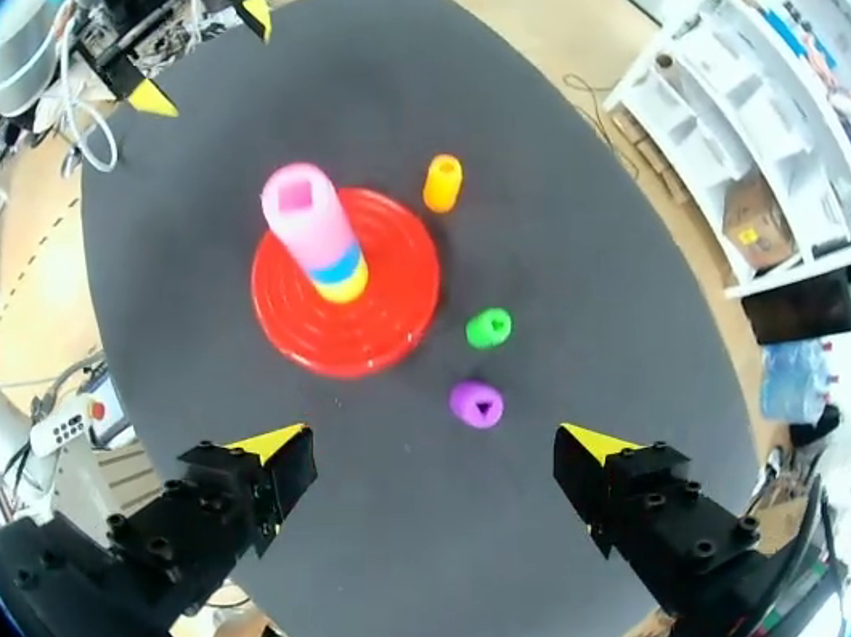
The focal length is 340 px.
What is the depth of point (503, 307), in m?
0.319
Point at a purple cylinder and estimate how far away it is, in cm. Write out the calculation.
Position in the image: (476, 403)
Edge pixels: (467, 422), (486, 385)
Apparent size = √((486 − 467)² + (422 − 385)²) = 42 px
Physical size ≈ 3.2 cm
Distance = focal length × physical size ÷ apparent size = 340 × 3.2 ÷ 42 = 25.9 cm
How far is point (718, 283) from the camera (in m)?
1.244
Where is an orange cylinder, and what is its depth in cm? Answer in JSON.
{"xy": [443, 178], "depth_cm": 27.5}
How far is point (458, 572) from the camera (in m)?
0.272
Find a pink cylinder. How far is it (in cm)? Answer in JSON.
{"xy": [304, 214], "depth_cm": 13.7}
